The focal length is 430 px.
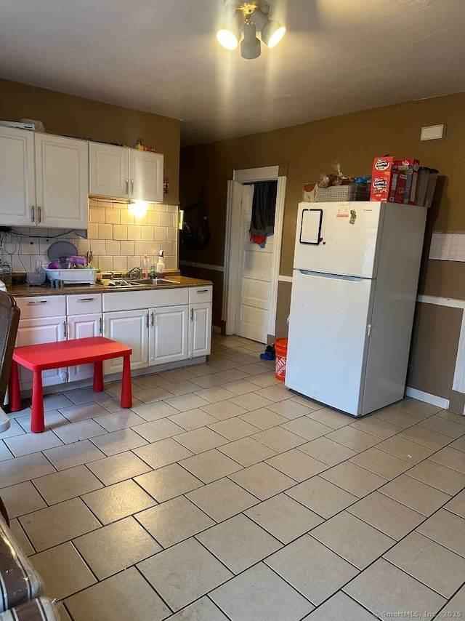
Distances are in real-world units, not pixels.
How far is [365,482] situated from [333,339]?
1164 millimetres

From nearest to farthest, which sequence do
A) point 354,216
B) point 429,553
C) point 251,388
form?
point 429,553 → point 354,216 → point 251,388

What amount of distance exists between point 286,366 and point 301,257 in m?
0.95

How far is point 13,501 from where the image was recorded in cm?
212

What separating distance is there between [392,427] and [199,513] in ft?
5.58

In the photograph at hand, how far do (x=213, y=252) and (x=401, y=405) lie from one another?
10.2 feet

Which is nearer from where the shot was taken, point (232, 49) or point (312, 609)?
point (312, 609)

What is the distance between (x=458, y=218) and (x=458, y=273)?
43 centimetres

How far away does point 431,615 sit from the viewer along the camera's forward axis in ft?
5.29

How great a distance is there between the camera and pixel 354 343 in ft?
10.5

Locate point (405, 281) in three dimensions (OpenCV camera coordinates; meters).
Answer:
(1.34, -0.23, 3.37)

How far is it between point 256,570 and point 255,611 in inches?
7.8

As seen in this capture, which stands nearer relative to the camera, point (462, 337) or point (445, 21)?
point (445, 21)

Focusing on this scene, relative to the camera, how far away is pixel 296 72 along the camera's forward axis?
3.00 metres

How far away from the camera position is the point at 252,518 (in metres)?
2.10

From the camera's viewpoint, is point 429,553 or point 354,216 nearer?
point 429,553

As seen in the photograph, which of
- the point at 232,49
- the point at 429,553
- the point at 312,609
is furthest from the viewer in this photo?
the point at 232,49

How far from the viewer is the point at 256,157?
197 inches

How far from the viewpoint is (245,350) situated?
16.4 ft

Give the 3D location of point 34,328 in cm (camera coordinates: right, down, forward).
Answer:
(-149, 13, 327)

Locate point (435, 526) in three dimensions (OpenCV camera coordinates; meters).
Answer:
(0.99, 1.05, 2.12)

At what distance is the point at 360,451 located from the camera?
2793 mm

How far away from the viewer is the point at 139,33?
254 centimetres
